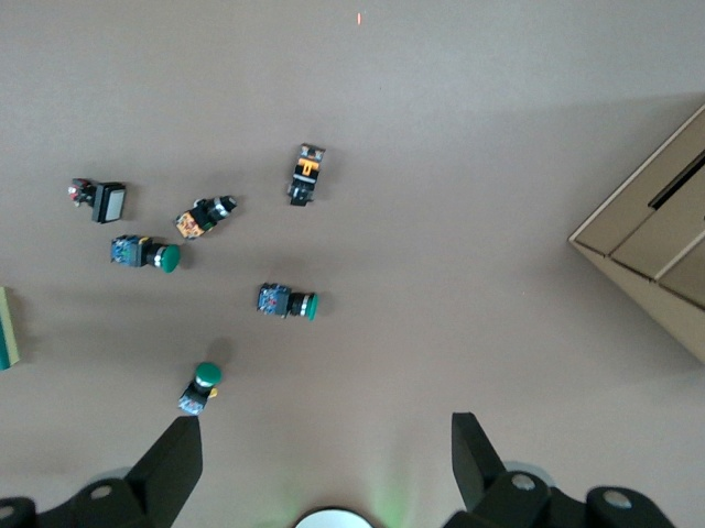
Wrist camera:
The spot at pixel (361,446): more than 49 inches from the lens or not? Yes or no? no
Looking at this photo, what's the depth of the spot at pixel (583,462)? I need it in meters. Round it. 0.69 meters
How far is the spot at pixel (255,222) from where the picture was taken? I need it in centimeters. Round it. 57 centimeters
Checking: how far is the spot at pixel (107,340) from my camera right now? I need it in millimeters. 623 millimeters
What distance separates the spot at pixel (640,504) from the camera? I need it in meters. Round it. 0.09 meters
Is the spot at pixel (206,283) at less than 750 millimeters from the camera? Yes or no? yes
